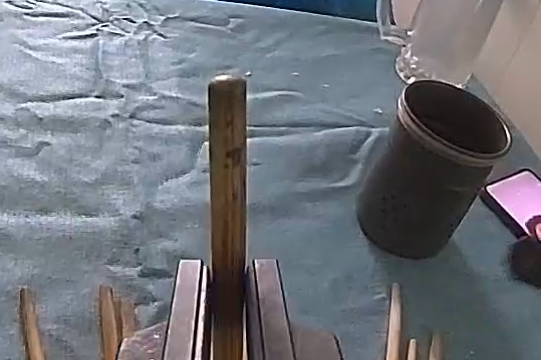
Gust hitting the chopstick at [24, 296] on its centre-facing side: would it move right or left in the photo? Format: JSON Answer: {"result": "left"}
After rotating the image 180 degrees, would the chopstick at [24, 296] be shown higher than the dark cup at [432, 188]? Format: JSON Answer: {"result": "yes"}
If you cut the picture in two and binned the half without the dark cup at [432, 188], which half, right or left, did you bin? Format: JSON Answer: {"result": "left"}
Sliding the dark cup at [432, 188] straight sideways out of the frame, which way is the shorter trip, right or left? Format: JSON Answer: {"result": "right"}
If you kept only the pixel columns with index above width / 2, would the chopstick at [24, 296] still be visible? Format: JSON Answer: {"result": "no"}
